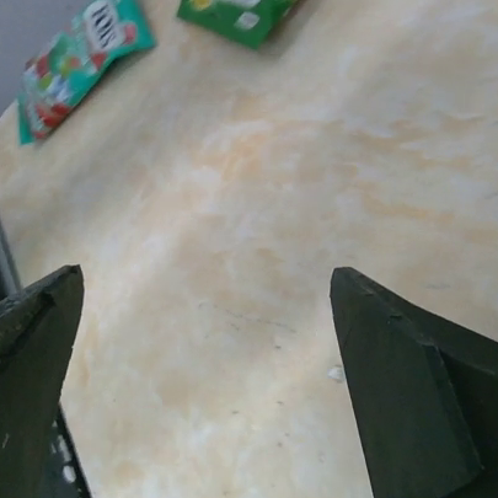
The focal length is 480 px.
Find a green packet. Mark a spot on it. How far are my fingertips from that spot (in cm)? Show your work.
Where the fingertips would meet: at (206, 281), depth ≈ 14.9 cm
Green packet: at (111, 27), depth ≈ 48.5 cm
Forward = object depth - fingertip depth = 48.5 - 14.9 = 33.6 cm
Right of the fingertips ≈ -10.5 cm
Down from the fingertips ≈ -21.0 cm
Straight-line distance = √(forward² + right² + down²) = √(33.6² + (-10.5)² + (-21.0)²) = 41.0 cm
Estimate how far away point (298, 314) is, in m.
0.262
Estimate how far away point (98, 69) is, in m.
0.464
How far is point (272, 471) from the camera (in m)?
0.234
